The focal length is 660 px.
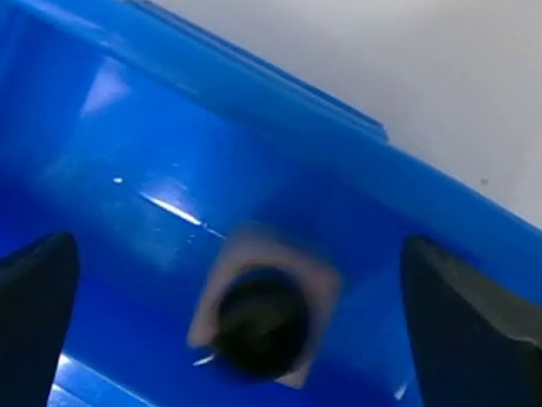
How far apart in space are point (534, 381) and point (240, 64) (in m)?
0.091

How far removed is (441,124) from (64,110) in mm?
133

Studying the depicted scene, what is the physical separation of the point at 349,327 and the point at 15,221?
4.96 inches

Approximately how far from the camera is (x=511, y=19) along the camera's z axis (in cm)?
21.6

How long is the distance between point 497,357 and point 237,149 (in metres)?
0.149

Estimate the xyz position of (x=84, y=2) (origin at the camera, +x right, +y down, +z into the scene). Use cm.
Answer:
(-4.3, -4.6, 14.6)

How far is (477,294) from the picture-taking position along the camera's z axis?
107mm

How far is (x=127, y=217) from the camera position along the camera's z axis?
0.236m

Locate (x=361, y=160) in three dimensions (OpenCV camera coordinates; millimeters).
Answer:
(20, -9, 143)

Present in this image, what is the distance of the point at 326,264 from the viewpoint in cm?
22.5

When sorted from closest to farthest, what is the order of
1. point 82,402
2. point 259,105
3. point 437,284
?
point 437,284, point 259,105, point 82,402

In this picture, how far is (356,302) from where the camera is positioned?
0.229m

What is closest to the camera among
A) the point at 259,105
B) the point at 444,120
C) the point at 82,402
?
the point at 259,105

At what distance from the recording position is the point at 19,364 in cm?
11.8

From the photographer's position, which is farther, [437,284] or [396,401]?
[396,401]

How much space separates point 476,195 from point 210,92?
62 millimetres

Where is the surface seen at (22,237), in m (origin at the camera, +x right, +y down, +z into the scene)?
(-0.089, 0.012, 0.233)

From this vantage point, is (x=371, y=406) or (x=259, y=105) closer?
(x=259, y=105)

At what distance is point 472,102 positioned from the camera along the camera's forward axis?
0.723ft

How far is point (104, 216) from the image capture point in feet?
0.778

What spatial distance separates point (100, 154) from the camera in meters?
0.235

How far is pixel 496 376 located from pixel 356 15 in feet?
0.511
